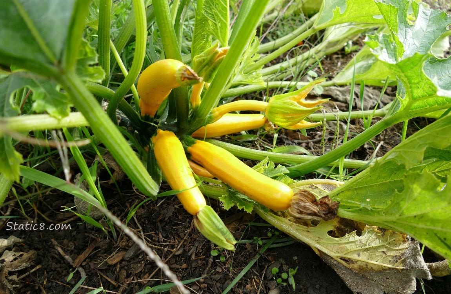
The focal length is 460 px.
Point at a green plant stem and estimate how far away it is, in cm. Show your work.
Location: (278, 156)
Endpoints: (205, 140), (367, 163)
Apparent size = sqrt((367 - 205)^2 + (163 - 140)^2) = 164 px
Real size ≈ 23.1 cm
Distance from the camera = focal length * real size / apparent size = 460 * 23.1 / 164 = 64.8 cm
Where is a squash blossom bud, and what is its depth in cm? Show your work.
Location: (293, 108)
Endpoints: (268, 119), (328, 99)
Apparent size = sqrt((328 - 268)^2 + (119 - 99)^2) = 63 px
Real size ≈ 8.4 cm
Distance from the camera = focal length * real size / apparent size = 460 * 8.4 / 63 = 61.3 cm
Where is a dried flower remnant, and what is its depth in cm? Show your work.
Location: (312, 207)
Endpoints: (289, 204), (337, 210)
Apparent size = sqrt((337 - 289)^2 + (210 - 204)^2) = 48 px
Real size ≈ 5.5 cm
Distance from the camera = focal length * real size / apparent size = 460 * 5.5 / 48 = 52.7 cm
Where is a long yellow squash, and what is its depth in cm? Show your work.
Location: (241, 176)
Endpoints: (191, 146), (288, 204)
Apparent size = sqrt((288 - 191)^2 + (204 - 146)^2) = 113 px
Real size ≈ 13.6 cm
Distance from the camera = focal length * real size / apparent size = 460 * 13.6 / 113 = 55.4 cm
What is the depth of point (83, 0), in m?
0.38
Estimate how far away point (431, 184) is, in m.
0.47
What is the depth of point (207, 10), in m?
0.56
